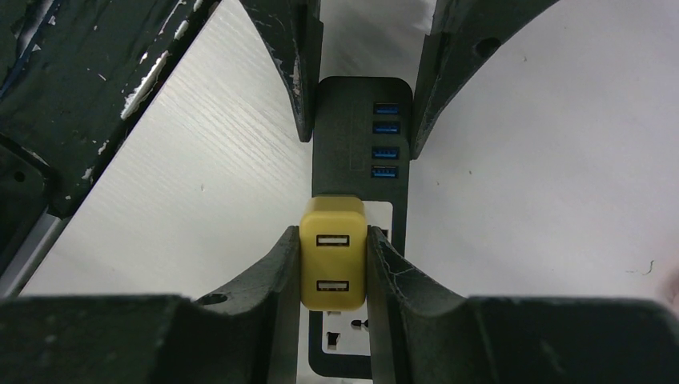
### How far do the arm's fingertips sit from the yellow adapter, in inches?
0.8 in

